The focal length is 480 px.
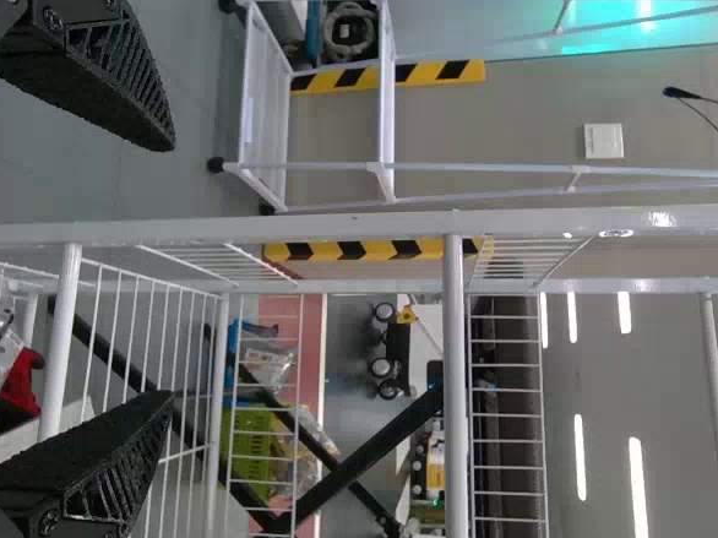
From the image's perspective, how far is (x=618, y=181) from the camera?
4.946 feet

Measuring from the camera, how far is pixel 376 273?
190.5 centimetres

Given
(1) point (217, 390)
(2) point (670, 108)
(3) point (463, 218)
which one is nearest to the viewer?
(3) point (463, 218)

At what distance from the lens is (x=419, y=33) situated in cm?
181.4

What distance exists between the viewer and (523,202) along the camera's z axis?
155.9 cm

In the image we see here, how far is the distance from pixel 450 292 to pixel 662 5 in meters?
1.95

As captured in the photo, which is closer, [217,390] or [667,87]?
[217,390]

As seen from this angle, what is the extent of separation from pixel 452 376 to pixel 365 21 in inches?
74.83

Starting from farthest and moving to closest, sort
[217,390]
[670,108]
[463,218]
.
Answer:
[670,108]
[217,390]
[463,218]

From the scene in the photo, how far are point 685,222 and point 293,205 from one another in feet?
4.96

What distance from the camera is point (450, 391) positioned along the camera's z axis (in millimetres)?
261

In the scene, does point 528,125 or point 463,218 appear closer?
point 463,218

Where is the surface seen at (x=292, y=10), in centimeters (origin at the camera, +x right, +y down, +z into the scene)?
(-26.9, -104.7, 194.0)

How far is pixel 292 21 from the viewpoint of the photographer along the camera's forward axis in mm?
1950

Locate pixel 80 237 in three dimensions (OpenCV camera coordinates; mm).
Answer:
(-183, -21, 317)

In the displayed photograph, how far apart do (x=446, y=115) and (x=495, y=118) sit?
0.549 ft

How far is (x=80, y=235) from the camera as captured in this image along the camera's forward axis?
317 millimetres

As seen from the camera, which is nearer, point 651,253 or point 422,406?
point 422,406

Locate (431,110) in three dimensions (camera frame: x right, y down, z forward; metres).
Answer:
(0.257, -0.558, 1.693)

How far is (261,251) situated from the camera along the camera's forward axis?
1725 millimetres

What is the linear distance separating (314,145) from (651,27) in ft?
4.07

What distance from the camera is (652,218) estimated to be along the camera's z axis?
26.7 centimetres

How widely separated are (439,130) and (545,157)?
1.208ft
